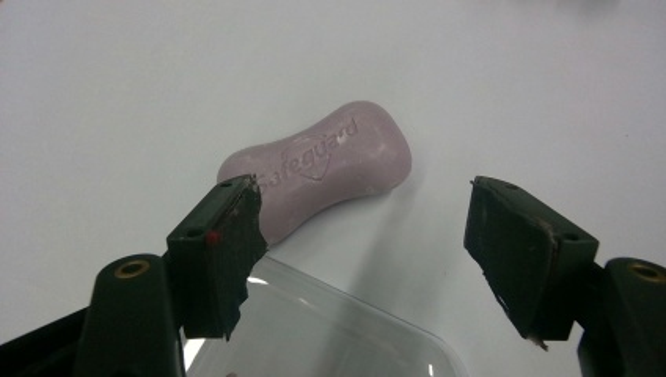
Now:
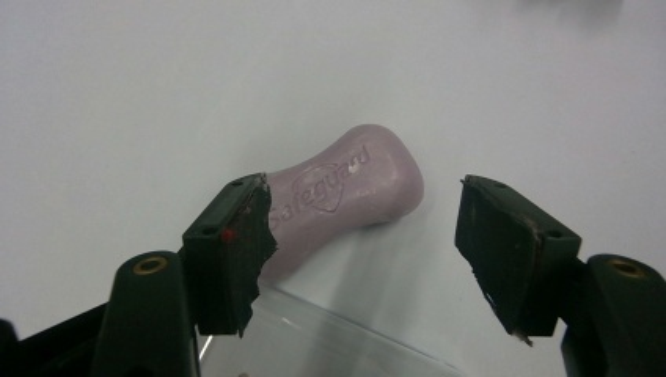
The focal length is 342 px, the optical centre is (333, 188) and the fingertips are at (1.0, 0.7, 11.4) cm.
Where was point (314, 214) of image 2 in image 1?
[302, 181]
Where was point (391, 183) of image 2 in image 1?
[379, 154]
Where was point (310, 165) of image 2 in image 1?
[299, 136]
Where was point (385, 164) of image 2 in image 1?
[373, 136]
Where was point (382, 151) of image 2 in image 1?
[370, 124]
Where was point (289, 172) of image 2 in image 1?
[279, 143]
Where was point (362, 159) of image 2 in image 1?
[350, 131]
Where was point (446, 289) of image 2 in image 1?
[433, 262]
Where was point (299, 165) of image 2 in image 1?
[289, 137]
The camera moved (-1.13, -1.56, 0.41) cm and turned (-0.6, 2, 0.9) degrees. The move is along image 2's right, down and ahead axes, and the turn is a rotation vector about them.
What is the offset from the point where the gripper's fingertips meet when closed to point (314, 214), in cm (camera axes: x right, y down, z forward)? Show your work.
In image 1: (302, 181)
Lens distortion: small
With the camera's turn undone = (302, 181) rotated by (0.6, -2, -0.9) degrees = (290, 178)
Disparity in y = 178 - 214 = -36 px
Pixels from centre = 178 - 188 = -10 px
Depth = (focal length * move down - pixels from centre * move ahead) / disparity = (342 * (-1.56) - (-10) * 0.41) / (-36) = (-533.52 - (-4.1)) / (-36) = -529.42 / (-36) = 14.7 cm
Right of the camera = (x - centre x) * depth / focal length = (314 - 333) * 14.7 / 342 = -0.8 cm
Down from the camera = (y - centre y) * depth / focal length = (214 - 188) * 14.7 / 342 = 1.1 cm
Offset = (right, down, depth) - fingertips = (-0.8, 1.1, 14.7) - (1.0, 0.7, 11.4) = (-1.8, 0.4, 3.3) cm
Would the fingertips close on that exact spot? no
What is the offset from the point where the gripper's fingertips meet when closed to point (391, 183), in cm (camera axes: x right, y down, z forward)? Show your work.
In image 1: (379, 154)
Lens distortion: small
With the camera's turn undone = (379, 154) rotated by (0.6, -2, -0.9) degrees = (366, 150)
Disparity in y = 150 - 183 = -33 px
Pixels from centre = 150 - 188 = -38 px
Depth = (focal length * move down - pixels from centre * move ahead) / disparity = (342 * (-1.56) - (-38) * 0.41) / (-33) = (-533.52 - (-15.58)) / (-33) = -517.94 / (-33) = 15.7 cm
Right of the camera = (x - centre x) * depth / focal length = (391 - 333) * 15.7 / 342 = 2.7 cm
Down from the camera = (y - centre y) * depth / focal length = (183 - 188) * 15.7 / 342 = -0.2 cm
Offset = (right, down, depth) - fingertips = (2.7, -0.2, 15.7) - (1.0, 0.7, 11.4) = (1.7, -0.9, 4.3) cm
Would the fingertips close on that exact spot? no
